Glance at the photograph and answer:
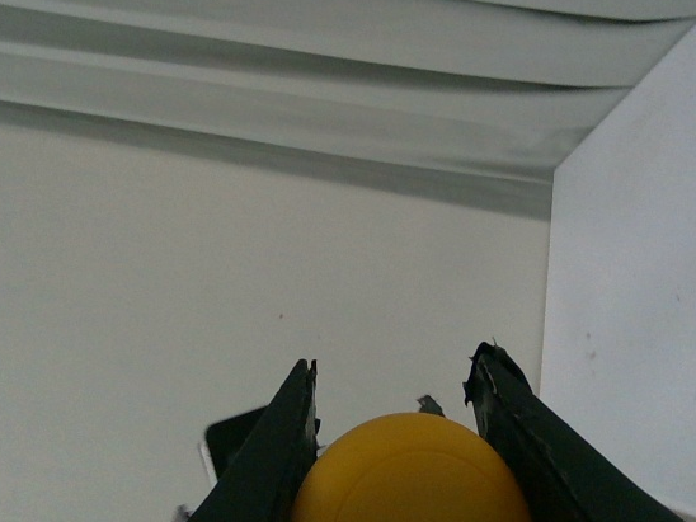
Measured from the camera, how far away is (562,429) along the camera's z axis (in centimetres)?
7.6

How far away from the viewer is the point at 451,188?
0.857 metres

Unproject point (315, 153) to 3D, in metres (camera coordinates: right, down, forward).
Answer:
(-0.056, -0.187, 0.870)

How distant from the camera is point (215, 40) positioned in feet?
1.952

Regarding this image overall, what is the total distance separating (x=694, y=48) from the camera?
20.56 inches

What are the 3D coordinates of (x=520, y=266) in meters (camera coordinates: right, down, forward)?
(0.277, 0.008, 0.824)

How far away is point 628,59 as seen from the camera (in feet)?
1.882

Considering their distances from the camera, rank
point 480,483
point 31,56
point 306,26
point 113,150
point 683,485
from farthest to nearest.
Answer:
1. point 113,150
2. point 31,56
3. point 306,26
4. point 683,485
5. point 480,483

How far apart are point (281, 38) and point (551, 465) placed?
1.899 ft

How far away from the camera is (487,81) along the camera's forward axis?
636 millimetres

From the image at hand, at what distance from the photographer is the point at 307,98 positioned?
2.300ft

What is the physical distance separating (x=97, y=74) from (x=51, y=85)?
0.116 meters

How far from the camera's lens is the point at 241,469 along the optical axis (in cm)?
6.9

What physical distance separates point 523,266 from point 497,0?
1.457 feet

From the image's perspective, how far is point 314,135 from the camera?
0.805m

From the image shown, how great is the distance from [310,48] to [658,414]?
529mm

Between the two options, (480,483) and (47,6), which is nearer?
(480,483)

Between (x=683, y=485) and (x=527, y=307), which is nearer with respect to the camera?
(x=683, y=485)

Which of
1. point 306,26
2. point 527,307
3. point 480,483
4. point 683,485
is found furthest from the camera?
point 527,307

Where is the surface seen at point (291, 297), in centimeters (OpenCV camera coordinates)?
(-9.1, 5.9, 81.0)

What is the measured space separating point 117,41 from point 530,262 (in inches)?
26.79

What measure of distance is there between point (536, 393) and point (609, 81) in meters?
0.452

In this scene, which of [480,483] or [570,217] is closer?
[480,483]
